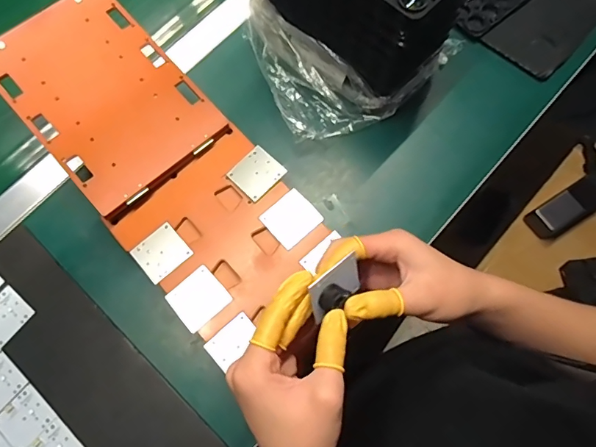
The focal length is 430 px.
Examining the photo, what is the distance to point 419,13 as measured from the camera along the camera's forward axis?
35.3cm

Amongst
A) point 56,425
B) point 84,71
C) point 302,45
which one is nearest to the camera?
point 56,425

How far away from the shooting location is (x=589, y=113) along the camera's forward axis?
1.478 metres

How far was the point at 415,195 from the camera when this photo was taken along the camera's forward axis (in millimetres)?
474

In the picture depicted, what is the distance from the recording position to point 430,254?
0.332 m

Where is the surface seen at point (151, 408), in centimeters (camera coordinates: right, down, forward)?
(-14.0, 17.7, 40.0)

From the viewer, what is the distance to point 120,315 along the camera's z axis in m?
0.427

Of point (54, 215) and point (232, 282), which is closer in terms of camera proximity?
point (232, 282)

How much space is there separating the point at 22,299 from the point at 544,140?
2.990ft

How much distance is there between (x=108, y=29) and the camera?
454 mm

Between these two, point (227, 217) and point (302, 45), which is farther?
point (302, 45)

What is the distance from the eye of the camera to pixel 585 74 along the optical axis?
1.400 m

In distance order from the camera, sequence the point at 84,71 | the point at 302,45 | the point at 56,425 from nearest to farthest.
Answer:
the point at 56,425, the point at 84,71, the point at 302,45

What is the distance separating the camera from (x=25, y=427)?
0.389m

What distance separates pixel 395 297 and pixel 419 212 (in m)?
0.182

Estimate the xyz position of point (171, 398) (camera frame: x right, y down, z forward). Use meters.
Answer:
(-0.122, 0.168, 0.403)

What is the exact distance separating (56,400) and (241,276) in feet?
0.708

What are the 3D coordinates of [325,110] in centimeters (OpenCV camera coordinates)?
(3.2, -13.0, 49.6)

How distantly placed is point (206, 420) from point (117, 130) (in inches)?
11.79

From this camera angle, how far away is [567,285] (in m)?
0.789

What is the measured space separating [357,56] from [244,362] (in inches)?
13.01

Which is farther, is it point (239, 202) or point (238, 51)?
point (238, 51)

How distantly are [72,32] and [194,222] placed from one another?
24.9 cm
